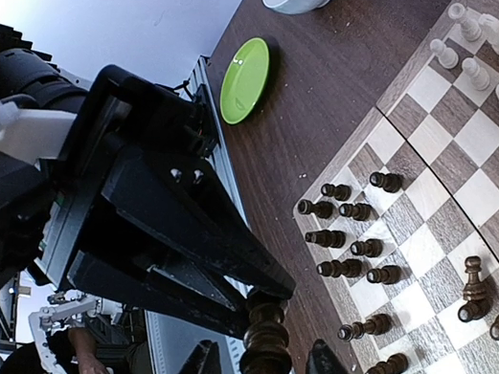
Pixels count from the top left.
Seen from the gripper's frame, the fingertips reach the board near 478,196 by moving 14.5 centimeters to the right, 0.4 centimeters up and 10.0 centimeters forward.
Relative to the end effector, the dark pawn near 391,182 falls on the right.
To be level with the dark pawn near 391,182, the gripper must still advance 15.3 centimeters.
